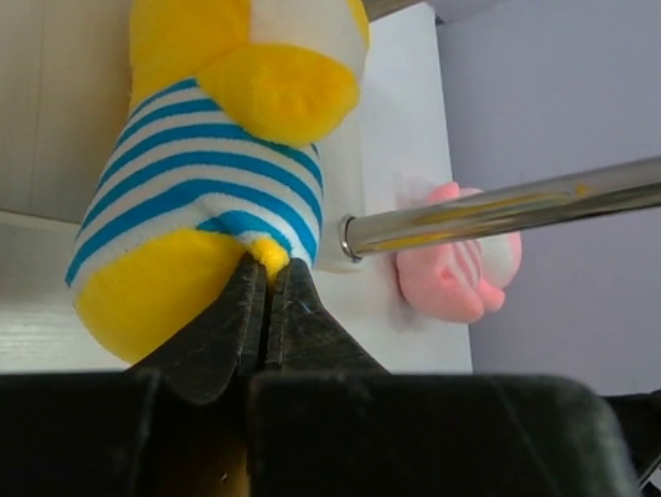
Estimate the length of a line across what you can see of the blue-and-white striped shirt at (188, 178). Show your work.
True span ≈ 6.3 cm
Edge pixels: (96, 191), (317, 162)
Span in pixels = √((317 − 96)² + (191 − 162)²) = 223 px
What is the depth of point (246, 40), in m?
0.161
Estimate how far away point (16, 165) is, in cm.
19.3
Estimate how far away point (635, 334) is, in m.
0.617
